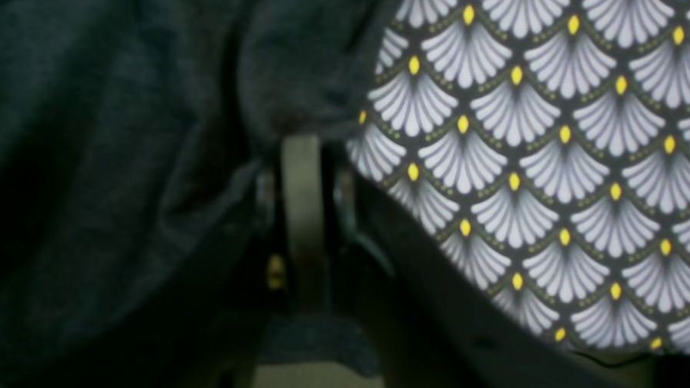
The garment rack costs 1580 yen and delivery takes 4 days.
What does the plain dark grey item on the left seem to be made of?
Soft fabric
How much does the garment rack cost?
1580 yen
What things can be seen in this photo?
A dark grey cloth, a black and white patterned surface with yellow dots, and blurry gripper parts in front.
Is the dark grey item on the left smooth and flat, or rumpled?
Rumpled, with loose folds
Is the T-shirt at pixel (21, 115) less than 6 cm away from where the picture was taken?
nope
